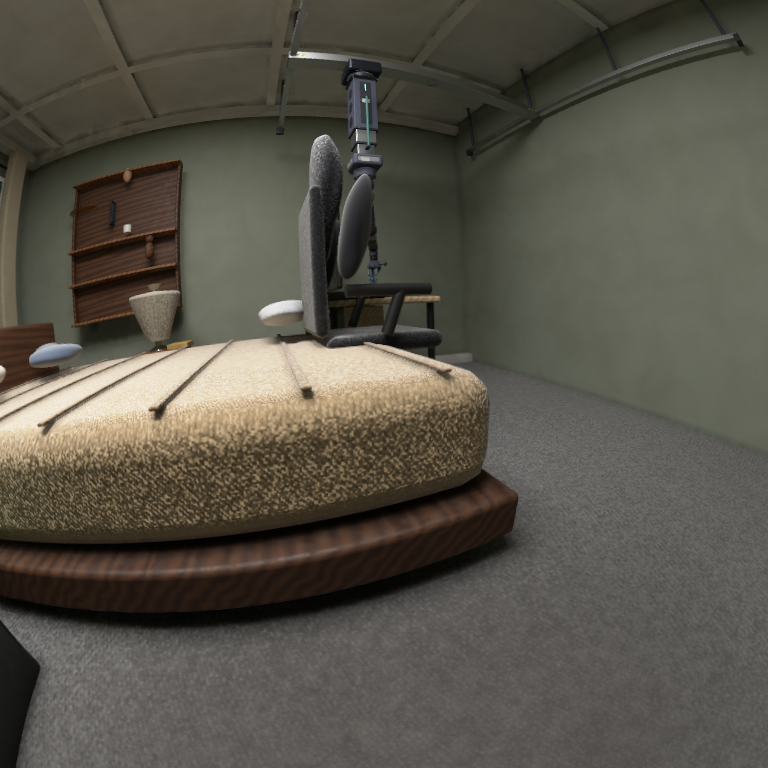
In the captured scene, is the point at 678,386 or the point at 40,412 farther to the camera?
the point at 678,386

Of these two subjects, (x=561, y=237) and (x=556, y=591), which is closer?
(x=556, y=591)

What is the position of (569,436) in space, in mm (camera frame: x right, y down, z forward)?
(1007, 285, 1569)

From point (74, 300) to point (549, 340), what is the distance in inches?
174.28

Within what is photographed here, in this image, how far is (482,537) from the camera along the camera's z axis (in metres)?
0.762

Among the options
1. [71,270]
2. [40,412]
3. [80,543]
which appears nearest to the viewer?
[80,543]

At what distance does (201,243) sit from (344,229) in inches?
91.70

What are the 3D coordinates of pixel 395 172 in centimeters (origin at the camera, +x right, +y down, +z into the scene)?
(12.6, -232.2, 308.3)

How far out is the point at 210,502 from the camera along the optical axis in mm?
563

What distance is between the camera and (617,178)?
61.78 inches

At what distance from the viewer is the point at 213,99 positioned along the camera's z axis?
2041 millimetres

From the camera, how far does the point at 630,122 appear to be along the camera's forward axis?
1.272 meters

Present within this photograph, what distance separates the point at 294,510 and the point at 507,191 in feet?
10.724

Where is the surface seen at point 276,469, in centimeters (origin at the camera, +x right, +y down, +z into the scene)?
(-20.9, 16.6, 59.9)

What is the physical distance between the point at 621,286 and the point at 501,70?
2.288 meters

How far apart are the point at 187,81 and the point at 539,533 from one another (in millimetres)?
3958

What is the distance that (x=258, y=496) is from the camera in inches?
23.49

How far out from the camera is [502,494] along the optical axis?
0.783 m

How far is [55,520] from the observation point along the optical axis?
429 millimetres

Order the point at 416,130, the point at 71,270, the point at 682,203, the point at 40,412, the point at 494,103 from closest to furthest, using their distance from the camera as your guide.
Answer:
1. the point at 40,412
2. the point at 682,203
3. the point at 494,103
4. the point at 71,270
5. the point at 416,130

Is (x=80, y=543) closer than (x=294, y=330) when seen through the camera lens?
Yes

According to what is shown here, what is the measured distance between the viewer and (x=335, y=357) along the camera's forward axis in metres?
1.043

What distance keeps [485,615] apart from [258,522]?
574 millimetres
